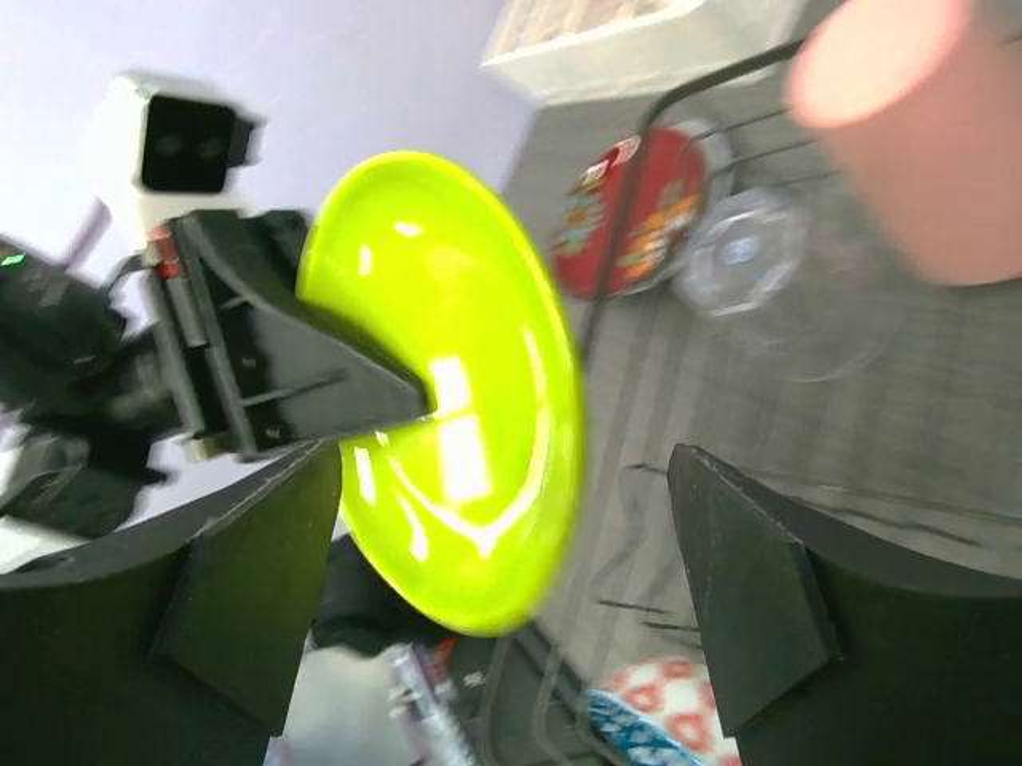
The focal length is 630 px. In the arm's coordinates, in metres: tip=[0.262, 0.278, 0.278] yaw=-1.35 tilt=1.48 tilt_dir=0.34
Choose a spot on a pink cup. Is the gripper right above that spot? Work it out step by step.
Pink cup: at (906, 86)
Where the gripper would land: (570, 480)
Error right in the picture ≈ 0.092 m
Error up in the picture ≈ 0.136 m
Picture right, in the arm's axes = (cos(yaw), sin(yaw)) = (cos(-1.35), sin(-1.35)) = (0.219, -0.976)
Picture up, in the arm's axes = (-sin(yaw), cos(yaw)) = (0.976, 0.219)
Move = error right × picture right + error up × picture up = 0.092 × (0.219, -0.976) + 0.136 × (0.976, 0.219) = (0.153, -0.060) m
Target = tip + move = (0.262, 0.278) + (0.153, -0.060) = (0.415, 0.218) m
Length of the move = √(0.153² + (-0.060)²) = 0.164 m
Lined up (within 0.02 m)? 0.164 ≥ 0.02, so no
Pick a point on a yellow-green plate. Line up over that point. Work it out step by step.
Yellow-green plate: at (459, 503)
Where the gripper would land: (570, 480)
Error right in the picture ≈ -0.058 m
Error up in the picture ≈ 0.011 m (as if seen from straight overhead; perspective puts the point's pixel below the landing spot)
Picture right, in the arm's axes = (cos(yaw), sin(yaw)) = (cos(-1.35), sin(-1.35)) = (0.219, -0.976)
Picture up, in the arm's axes = (-sin(yaw), cos(yaw)) = (0.976, 0.219)
Move = error right × picture right + error up × picture up = -0.058 × (0.219, -0.976) + 0.011 × (0.976, 0.219) = (-0.002, 0.059) m
Target = tip + move = (0.262, 0.278) + (-0.002, 0.059) = (0.260, 0.337) m
Length of the move = √((-0.002)² + 0.059²) = 0.059 m
Lined up before moving (within 0.02 m)? 0.059 ≥ 0.02, so no
